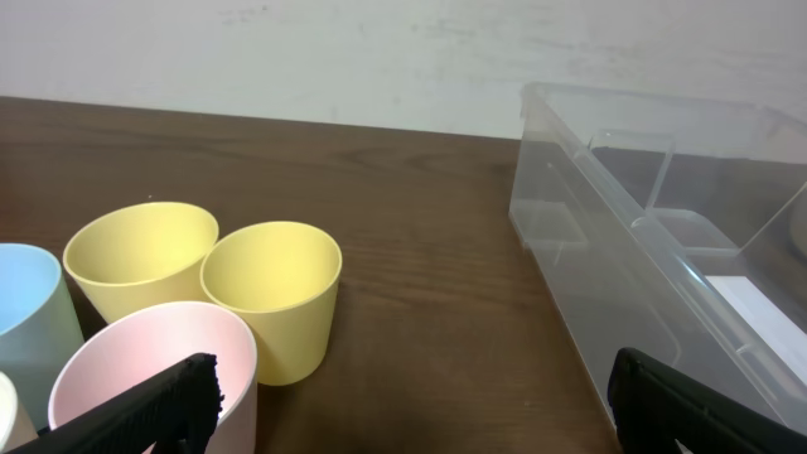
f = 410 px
the yellow cup at (272, 265) overall length (cm): 9.5
the yellow cup at (272, 265) distance from lens (cm): 27.4
the yellow cup at (272, 265) est. width (cm): 6.3
